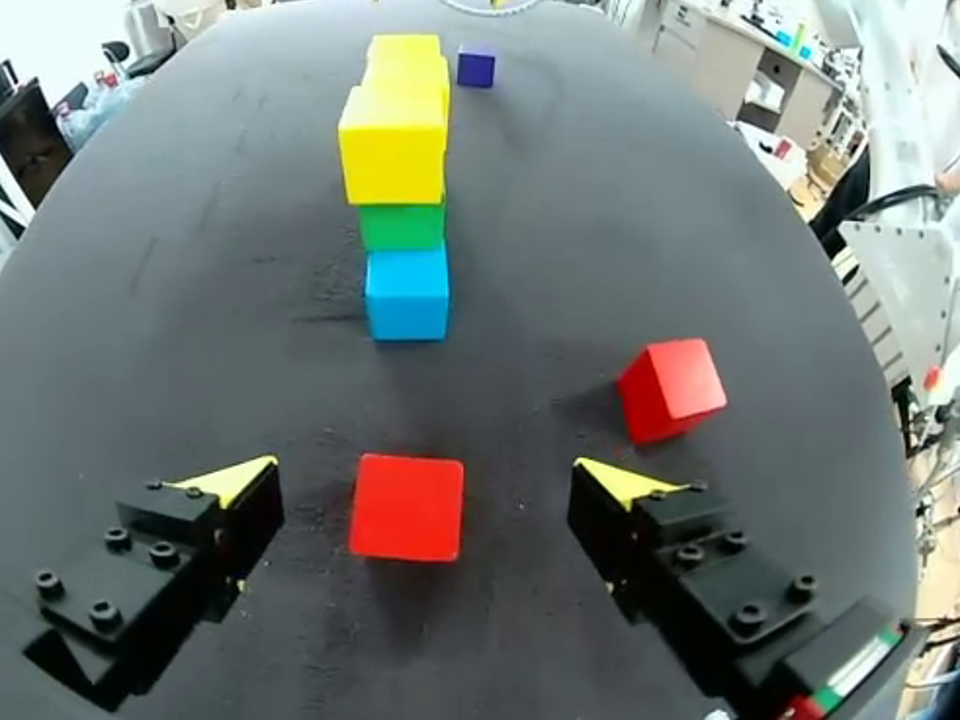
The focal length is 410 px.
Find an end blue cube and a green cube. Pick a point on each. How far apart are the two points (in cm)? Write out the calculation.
End blue cube: pixel (407, 280), depth ≈ 15.1 cm
Green cube: pixel (390, 225), depth ≈ 14.7 cm
Offset across the image ≈ 2.1 cm
Depth offset = 15.1 − 14.7 = 0.4 cm
Total distance = √(offset across the image² + depth offset²) = √(2.1² + 0.4²) = 2.1 cm
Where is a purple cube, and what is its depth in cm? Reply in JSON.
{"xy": [476, 61], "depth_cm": 29.0}
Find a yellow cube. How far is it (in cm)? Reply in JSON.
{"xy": [393, 128], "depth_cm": 10.9}
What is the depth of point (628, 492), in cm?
8.0
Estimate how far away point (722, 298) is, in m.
0.19
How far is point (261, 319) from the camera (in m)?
0.18
